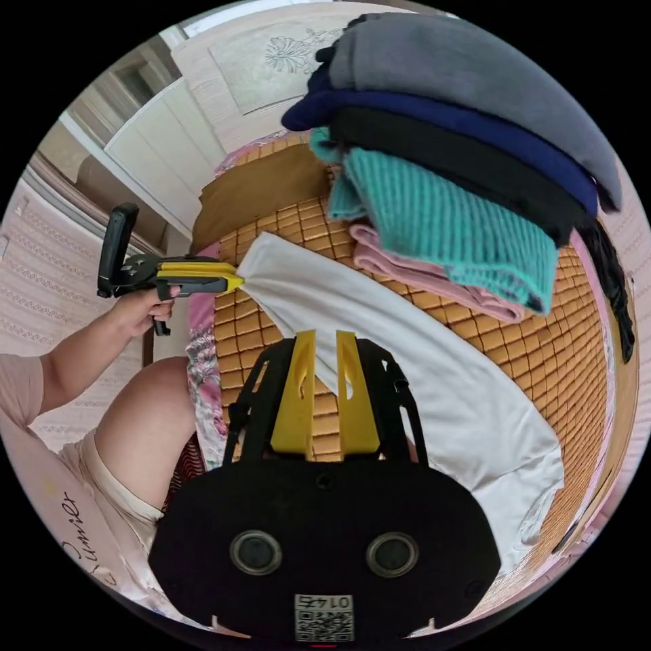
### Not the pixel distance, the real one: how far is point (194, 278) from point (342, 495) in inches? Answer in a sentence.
The estimated distance from point (342, 495) to point (194, 278) is 11.3 inches.

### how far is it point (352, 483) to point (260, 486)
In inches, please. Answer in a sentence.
Between point (352, 483) and point (260, 486), the distance is 1.0 inches.

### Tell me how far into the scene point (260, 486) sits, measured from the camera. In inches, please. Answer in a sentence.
Point (260, 486) is at a depth of 1.6 inches.

